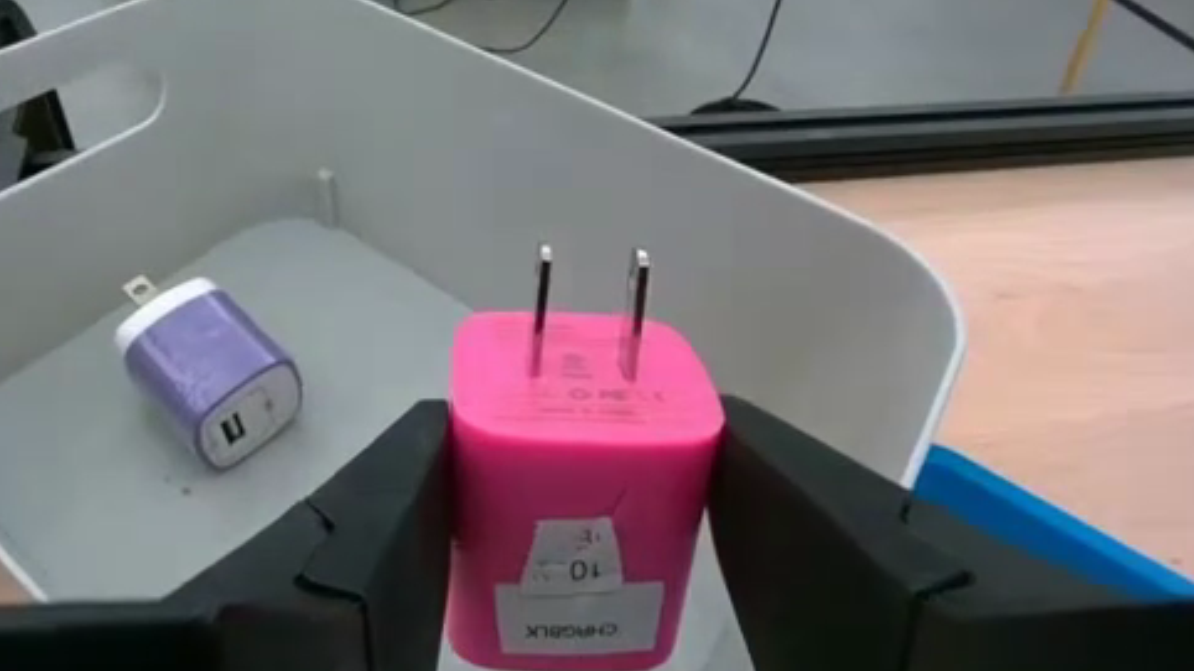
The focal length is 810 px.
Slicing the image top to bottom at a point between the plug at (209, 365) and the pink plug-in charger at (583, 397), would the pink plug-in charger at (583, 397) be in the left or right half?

right

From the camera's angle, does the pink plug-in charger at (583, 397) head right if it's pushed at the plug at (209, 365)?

no

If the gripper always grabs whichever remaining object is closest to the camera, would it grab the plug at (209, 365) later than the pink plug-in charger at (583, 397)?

yes

